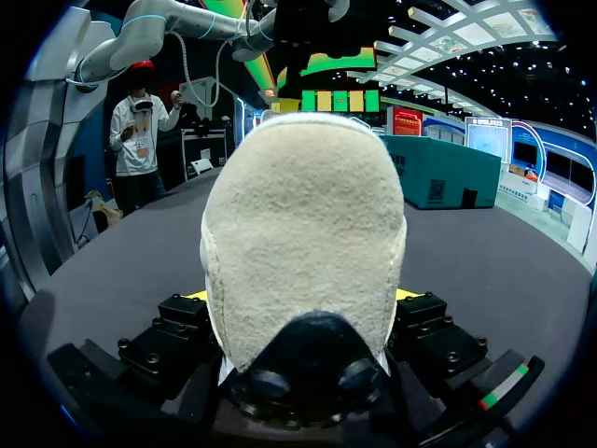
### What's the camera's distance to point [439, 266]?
Close to 0.173 m.

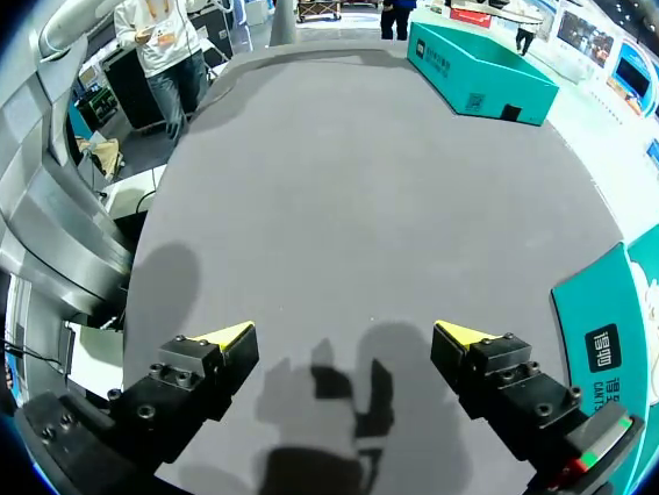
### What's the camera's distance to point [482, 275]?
Close to 0.262 m.

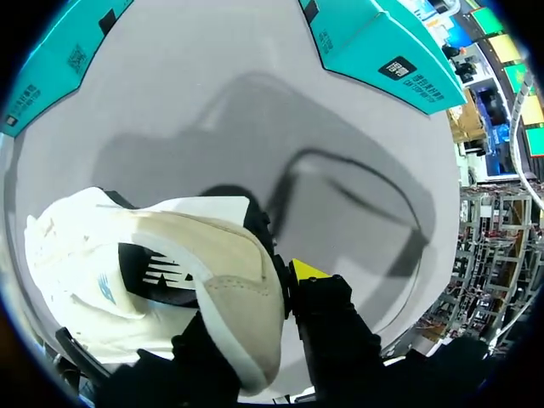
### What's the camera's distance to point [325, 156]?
Close to 0.216 m.

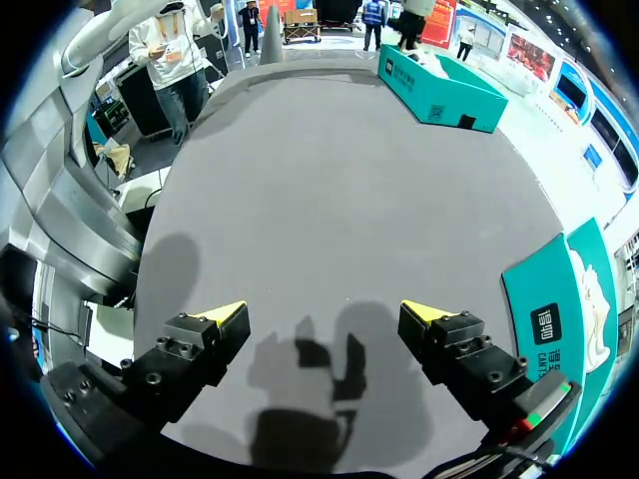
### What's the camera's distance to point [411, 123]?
Close to 0.446 m.

